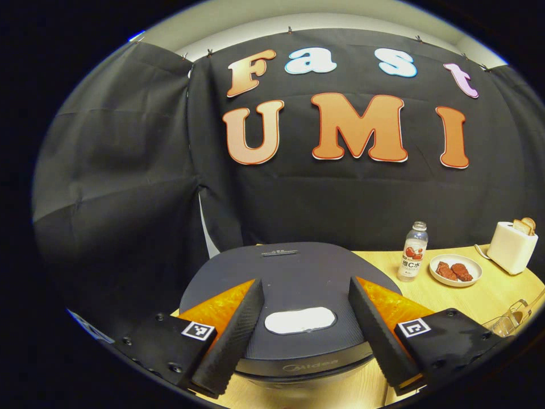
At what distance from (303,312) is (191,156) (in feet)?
3.219

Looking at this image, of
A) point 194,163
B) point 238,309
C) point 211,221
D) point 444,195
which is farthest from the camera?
point 211,221

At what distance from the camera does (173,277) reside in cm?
73.6

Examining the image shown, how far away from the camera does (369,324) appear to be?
7.9 cm

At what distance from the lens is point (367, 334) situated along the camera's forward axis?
77mm

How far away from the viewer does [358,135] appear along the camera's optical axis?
566 millimetres

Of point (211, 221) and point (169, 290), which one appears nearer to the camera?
point (169, 290)

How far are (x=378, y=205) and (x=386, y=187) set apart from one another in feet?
0.271

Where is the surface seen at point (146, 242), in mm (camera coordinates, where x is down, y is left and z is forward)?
(170, 532, 608)

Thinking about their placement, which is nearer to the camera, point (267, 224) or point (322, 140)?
point (322, 140)

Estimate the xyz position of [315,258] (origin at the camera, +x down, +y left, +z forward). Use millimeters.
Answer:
(85, -58, 235)

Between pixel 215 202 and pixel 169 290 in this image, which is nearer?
pixel 169 290

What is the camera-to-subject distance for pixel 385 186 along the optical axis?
57.1cm

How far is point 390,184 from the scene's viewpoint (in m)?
0.562

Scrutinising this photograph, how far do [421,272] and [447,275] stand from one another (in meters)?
0.095

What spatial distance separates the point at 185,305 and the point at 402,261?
1.682ft

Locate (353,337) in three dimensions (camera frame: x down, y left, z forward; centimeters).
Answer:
(10.8, -5.2, 8.6)

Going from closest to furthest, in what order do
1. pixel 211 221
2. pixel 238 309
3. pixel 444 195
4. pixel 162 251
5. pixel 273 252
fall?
pixel 238 309 → pixel 273 252 → pixel 444 195 → pixel 162 251 → pixel 211 221

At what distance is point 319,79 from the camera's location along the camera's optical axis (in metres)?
0.565

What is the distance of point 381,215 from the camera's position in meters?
0.600

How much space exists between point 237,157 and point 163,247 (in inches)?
22.65

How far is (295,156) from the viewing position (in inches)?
27.15

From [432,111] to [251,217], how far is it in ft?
3.218
